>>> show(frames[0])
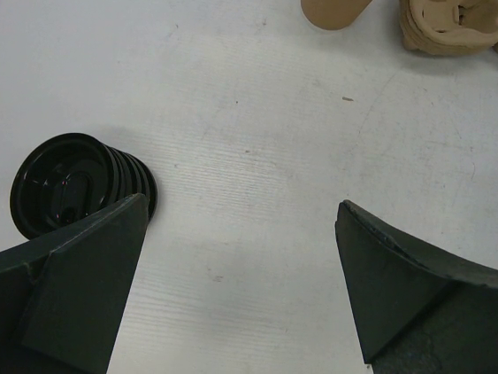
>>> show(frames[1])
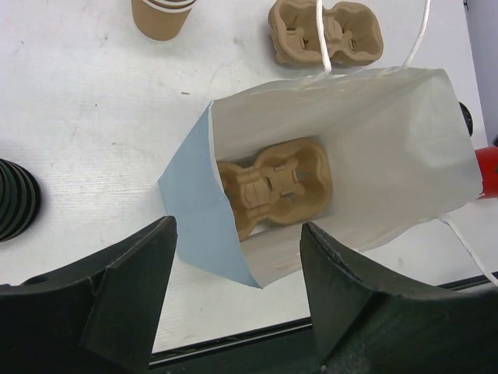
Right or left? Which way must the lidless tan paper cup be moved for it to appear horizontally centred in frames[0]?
Left.
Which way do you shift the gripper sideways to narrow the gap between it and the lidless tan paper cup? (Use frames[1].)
Left.
